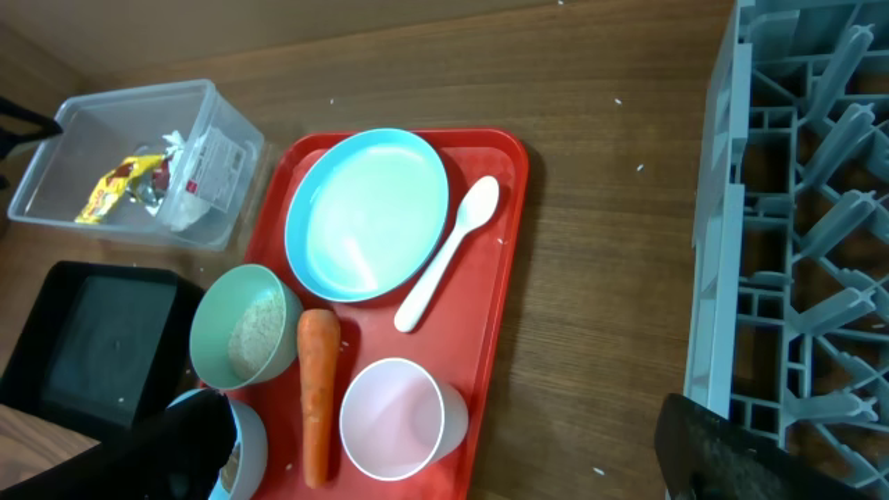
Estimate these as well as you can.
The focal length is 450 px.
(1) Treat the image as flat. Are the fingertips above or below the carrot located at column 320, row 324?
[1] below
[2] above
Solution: [1] below
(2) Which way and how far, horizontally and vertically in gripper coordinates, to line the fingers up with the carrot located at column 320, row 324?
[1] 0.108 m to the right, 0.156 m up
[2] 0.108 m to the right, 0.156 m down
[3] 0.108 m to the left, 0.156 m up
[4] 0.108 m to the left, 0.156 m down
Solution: [4] 0.108 m to the left, 0.156 m down
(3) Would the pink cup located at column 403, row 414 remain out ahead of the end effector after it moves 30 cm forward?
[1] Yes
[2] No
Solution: [2] No
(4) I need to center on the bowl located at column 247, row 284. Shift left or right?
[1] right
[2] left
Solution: [2] left
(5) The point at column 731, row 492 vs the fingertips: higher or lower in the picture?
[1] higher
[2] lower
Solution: [2] lower
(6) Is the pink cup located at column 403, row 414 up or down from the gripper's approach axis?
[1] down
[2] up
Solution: [1] down
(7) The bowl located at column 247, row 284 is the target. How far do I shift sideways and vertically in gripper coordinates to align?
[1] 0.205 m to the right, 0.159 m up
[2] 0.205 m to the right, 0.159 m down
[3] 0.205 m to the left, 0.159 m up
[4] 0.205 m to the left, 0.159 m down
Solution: [4] 0.205 m to the left, 0.159 m down
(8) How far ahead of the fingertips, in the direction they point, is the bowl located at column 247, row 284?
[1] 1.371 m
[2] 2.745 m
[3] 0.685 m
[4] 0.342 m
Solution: [4] 0.342 m
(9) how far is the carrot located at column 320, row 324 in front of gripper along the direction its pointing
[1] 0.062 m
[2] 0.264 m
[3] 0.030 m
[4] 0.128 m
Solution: [2] 0.264 m
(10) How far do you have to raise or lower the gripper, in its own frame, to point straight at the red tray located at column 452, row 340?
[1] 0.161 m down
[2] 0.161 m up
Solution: [1] 0.161 m down
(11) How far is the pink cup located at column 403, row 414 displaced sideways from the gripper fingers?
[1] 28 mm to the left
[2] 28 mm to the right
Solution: [1] 28 mm to the left
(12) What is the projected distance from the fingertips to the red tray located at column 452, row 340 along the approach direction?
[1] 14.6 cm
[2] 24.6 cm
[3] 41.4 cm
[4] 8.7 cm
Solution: [2] 24.6 cm
